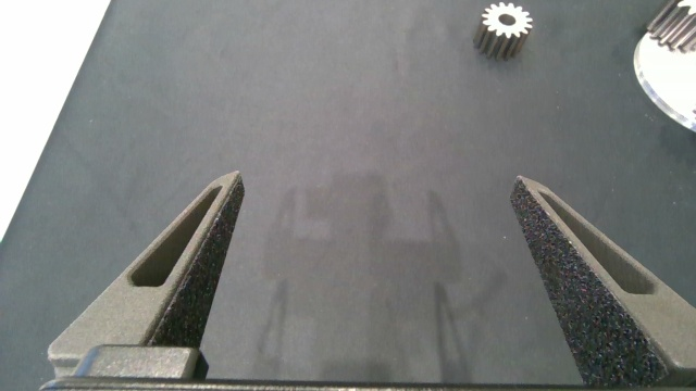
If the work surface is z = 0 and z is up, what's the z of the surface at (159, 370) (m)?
0.174 m
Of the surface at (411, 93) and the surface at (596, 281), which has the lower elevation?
the surface at (411, 93)
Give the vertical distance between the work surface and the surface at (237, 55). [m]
0.000 m
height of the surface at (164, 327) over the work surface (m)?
0.165 m
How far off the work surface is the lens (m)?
0.240 m
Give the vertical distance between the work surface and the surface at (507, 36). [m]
0.025 m
